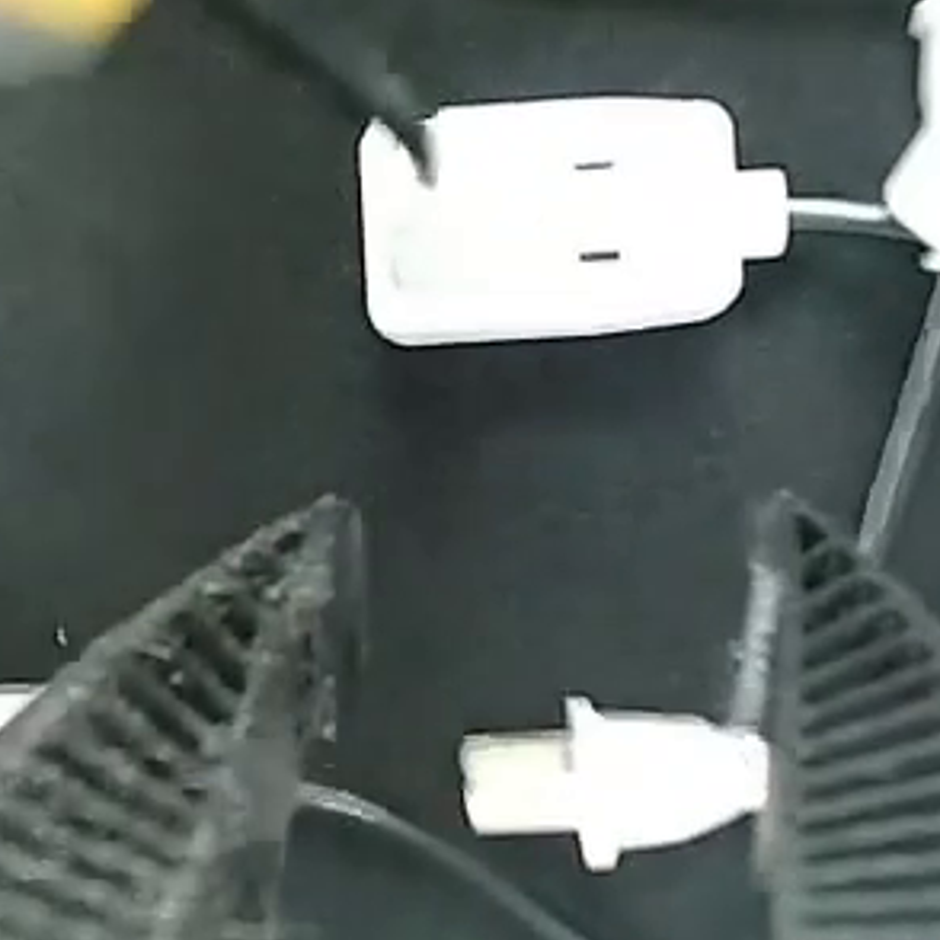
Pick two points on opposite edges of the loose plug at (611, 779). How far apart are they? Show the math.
True size ≈ 2.3 cm
Edge pixels: (597, 871), (622, 710)
Apparent size = √((622 - 597)² + (871 - 710)²) = 163 px
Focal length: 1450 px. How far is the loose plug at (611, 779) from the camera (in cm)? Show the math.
Depth = focal length · true size / apparent size = 1450 · 2.3 / 163 = 20.5 cm
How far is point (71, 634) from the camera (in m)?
0.207
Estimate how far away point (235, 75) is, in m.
0.207
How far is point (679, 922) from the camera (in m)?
0.208
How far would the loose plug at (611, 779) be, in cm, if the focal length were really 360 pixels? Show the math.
Depth = focal length · true size / apparent size = 360 · 2.3 / 163 = 5.1 cm
